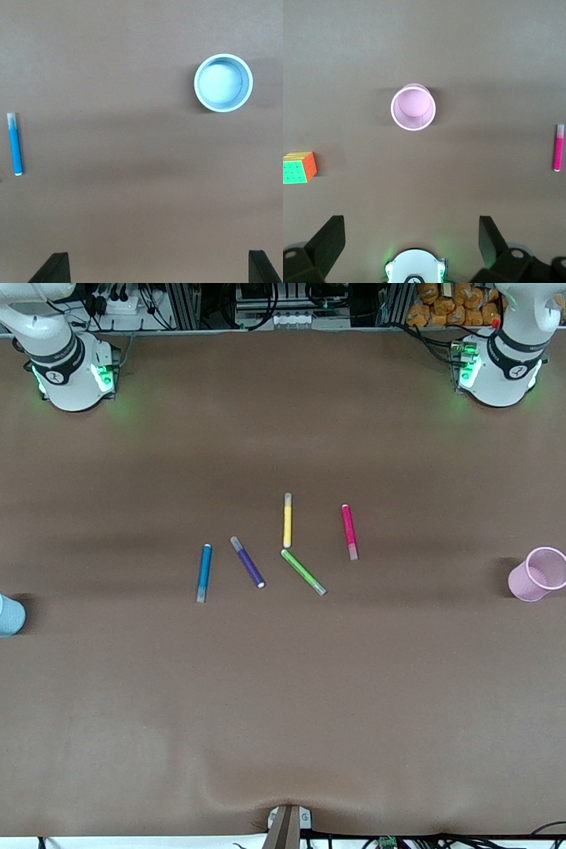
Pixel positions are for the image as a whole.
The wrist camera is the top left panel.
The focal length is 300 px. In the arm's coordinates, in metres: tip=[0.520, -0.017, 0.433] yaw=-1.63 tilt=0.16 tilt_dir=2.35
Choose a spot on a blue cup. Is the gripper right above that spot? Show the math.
Blue cup: at (223, 82)
Spot straight below the gripper: (195, 124)
Offset right in the picture ≈ 0.051 m
Offset up in the picture ≈ 0.079 m
Picture right, in the arm's axes = (cos(yaw), sin(yaw)) = (cos(-1.63), sin(-1.63)) = (-0.059, -0.998)
Picture up, in the arm's axes = (-sin(yaw), cos(yaw)) = (0.998, -0.059)
Move = offset right × picture right + offset up × picture up = 0.051 × (-0.059, -0.998) + 0.079 × (0.998, -0.059) = (0.076, -0.056) m
New position = tip + move = (0.520, -0.017) + (0.076, -0.056) = (0.596, -0.073) m
Distance to move = √(0.076² + (-0.056)²) = 0.094 m
Lined up (within 0.02 m)? 0.094 ≥ 0.02, so no
